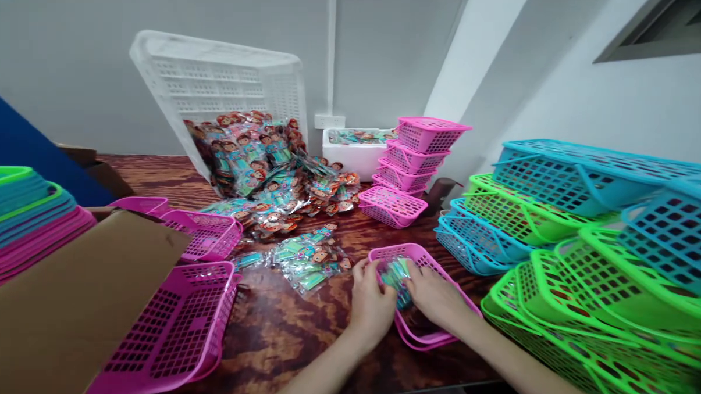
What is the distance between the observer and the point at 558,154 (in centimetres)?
30.7

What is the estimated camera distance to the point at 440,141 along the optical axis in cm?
53.9

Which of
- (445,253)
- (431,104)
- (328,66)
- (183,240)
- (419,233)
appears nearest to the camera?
(183,240)

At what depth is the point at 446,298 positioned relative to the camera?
0.314 m

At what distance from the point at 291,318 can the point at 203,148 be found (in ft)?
2.195

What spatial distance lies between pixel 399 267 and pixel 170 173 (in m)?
1.184

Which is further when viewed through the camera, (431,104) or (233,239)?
(431,104)

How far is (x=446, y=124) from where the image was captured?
53.8 centimetres

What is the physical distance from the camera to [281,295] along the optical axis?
15.83 inches

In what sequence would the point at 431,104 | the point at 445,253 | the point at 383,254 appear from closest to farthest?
the point at 383,254
the point at 445,253
the point at 431,104

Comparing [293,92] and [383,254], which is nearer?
[383,254]

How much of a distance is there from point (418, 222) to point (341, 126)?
80.5cm

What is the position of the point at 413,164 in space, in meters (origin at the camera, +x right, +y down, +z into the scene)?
(0.204, -0.143, 0.604)

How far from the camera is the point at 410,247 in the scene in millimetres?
461

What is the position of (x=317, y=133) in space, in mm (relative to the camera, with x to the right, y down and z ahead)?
(-211, -533, 1122)

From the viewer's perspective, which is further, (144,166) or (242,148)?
(144,166)

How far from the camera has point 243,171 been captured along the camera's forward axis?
2.065 ft

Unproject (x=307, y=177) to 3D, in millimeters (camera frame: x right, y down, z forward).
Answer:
(-156, -93, 654)

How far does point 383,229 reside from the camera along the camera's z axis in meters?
0.629

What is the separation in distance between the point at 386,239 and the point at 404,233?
2.88 inches

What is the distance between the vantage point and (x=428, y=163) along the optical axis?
60.7 centimetres

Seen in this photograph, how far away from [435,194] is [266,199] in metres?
0.580

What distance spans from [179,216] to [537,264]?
80.7cm
